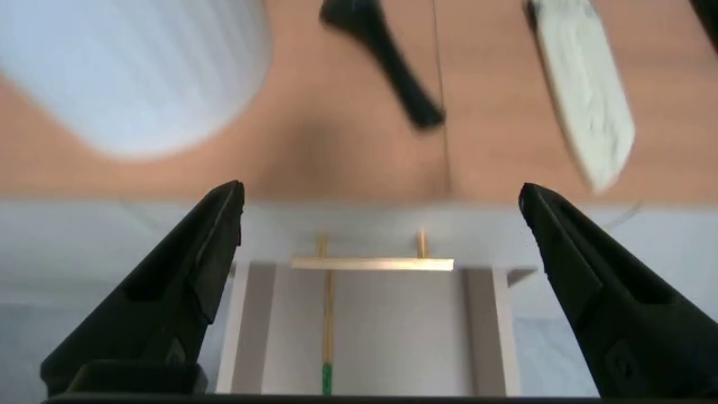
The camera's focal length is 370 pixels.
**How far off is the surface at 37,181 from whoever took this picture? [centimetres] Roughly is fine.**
26 cm

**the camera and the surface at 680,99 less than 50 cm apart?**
Yes

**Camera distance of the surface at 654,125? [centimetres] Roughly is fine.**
28 cm

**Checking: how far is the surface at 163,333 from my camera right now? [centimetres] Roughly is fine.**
7 cm

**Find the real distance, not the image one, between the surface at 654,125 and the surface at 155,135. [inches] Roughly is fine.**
14 in

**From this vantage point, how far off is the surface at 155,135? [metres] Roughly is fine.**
0.24 m

